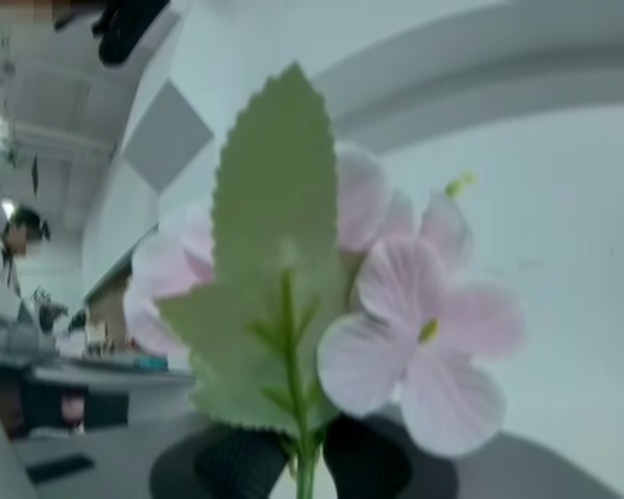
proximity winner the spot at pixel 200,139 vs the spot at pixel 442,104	spot at pixel 442,104
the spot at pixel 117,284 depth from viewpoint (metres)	1.507
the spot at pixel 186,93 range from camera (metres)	0.497
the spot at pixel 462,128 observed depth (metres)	0.375
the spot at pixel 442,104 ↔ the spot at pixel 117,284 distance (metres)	2.180
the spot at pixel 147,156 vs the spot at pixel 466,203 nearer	spot at pixel 466,203
